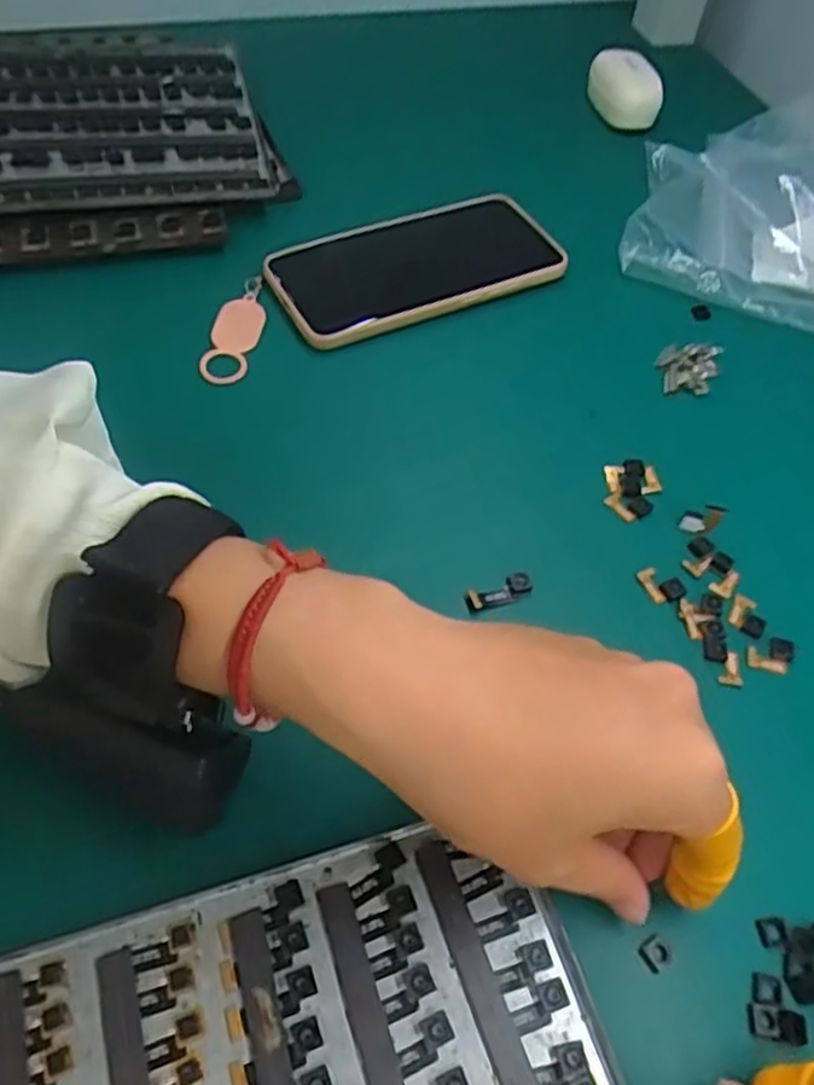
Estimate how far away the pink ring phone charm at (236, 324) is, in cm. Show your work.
Opposite edges: (258, 276), (218, 386)
Actual size parallel to the image plane ≈ 6.1 cm
Apparent size = √((258 − 218)² + (386 − 276)²) = 117 px
Focal length ≈ 800 px
Distance from the camera = focal length × actual size / apparent size = 800 × 6.1 / 117 = 41.7 cm
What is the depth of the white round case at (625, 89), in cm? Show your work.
Opposite edges: (625, 48), (625, 131)
Actual size parallel to the image plane ≈ 5.9 cm
Apparent size = 131 − 48 = 83 px
Distance from the camera = focal length × actual size / apparent size = 800 × 5.9 / 83 = 56.9 cm
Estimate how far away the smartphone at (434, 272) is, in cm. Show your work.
Opposite edges: (282, 310), (543, 229)
Actual size parallel to the image plane ≈ 15.4 cm
Apparent size = √((543 − 282)² + (310 − 229)²) = 273 px
Distance from the camera = focal length × actual size / apparent size = 800 × 15.4 / 273 = 45.1 cm
